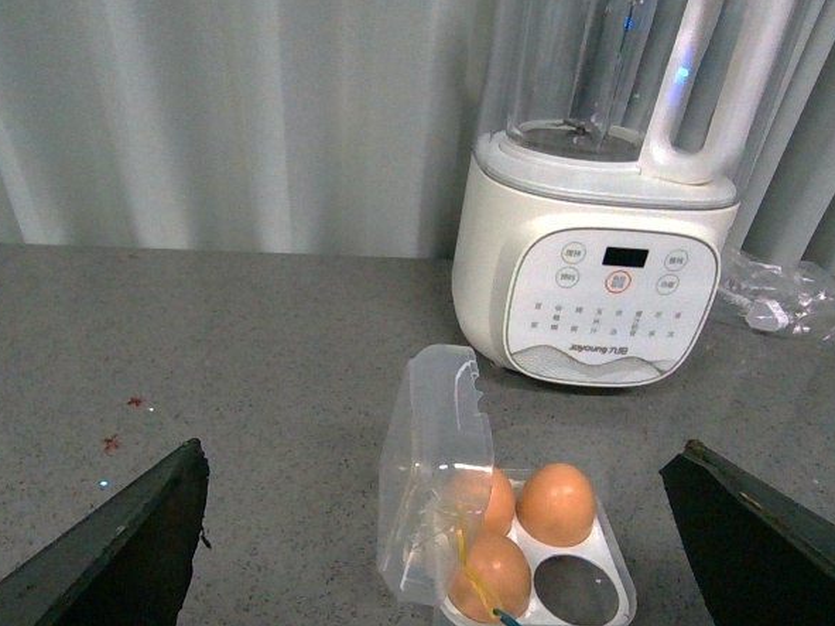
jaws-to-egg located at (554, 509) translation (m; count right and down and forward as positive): [0.08, 0.17, 0.15]
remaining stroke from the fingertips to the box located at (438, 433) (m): 0.10
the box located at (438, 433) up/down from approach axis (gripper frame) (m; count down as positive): 0.08
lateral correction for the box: right
